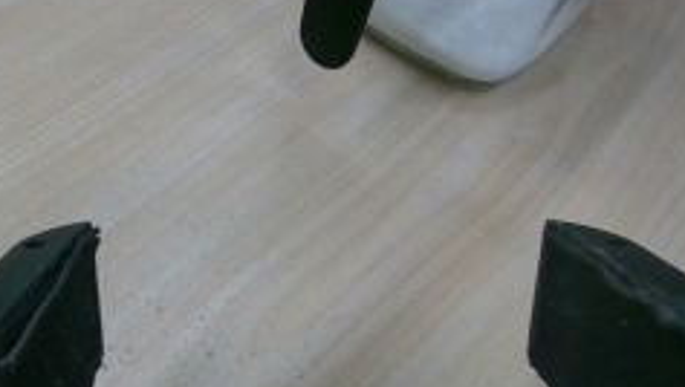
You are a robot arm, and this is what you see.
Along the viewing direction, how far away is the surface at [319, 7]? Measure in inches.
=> 6in
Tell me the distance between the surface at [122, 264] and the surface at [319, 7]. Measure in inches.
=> 3in
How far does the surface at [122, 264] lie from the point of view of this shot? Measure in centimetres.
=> 14cm
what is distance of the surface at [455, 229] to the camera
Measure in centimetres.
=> 16cm
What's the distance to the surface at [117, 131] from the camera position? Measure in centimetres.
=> 16cm
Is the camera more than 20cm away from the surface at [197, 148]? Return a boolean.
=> false
